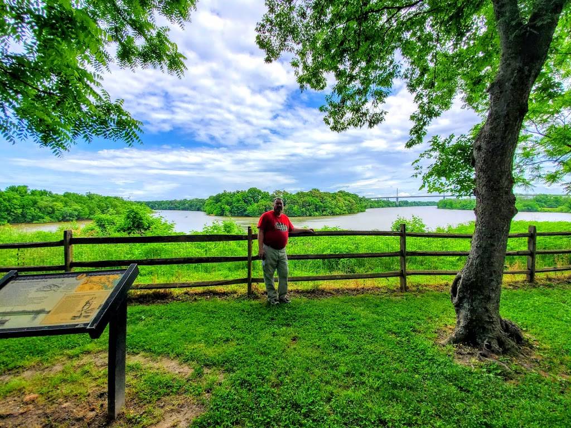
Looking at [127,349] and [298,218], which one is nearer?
[127,349]

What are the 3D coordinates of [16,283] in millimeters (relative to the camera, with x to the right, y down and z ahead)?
(-2422, 625, 2137)

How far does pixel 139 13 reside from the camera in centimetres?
275

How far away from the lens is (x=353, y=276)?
5477mm

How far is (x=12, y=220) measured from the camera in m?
16.3

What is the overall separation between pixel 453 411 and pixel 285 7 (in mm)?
6499

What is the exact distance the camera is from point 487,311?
3146mm

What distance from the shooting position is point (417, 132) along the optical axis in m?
5.69

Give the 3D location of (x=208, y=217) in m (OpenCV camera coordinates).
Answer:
(-5.63, 0.22, 17.30)

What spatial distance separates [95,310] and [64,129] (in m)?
1.57

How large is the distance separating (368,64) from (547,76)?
4.92 meters

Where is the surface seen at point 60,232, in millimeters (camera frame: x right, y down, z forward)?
(-11554, 931, 12188)

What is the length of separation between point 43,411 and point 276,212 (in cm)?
368

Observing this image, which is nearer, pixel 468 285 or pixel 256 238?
pixel 468 285

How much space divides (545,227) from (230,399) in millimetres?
19918

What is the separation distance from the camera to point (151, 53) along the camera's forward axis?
3219 millimetres

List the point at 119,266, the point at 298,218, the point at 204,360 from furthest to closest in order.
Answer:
the point at 298,218 > the point at 119,266 > the point at 204,360

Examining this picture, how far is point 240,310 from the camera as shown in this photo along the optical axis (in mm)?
4422

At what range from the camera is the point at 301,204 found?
49.8ft

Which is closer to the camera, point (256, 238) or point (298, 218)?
point (256, 238)

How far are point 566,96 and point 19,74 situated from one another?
12258mm

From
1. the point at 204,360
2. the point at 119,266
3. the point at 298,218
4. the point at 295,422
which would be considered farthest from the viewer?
the point at 298,218

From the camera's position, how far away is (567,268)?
20.7 ft
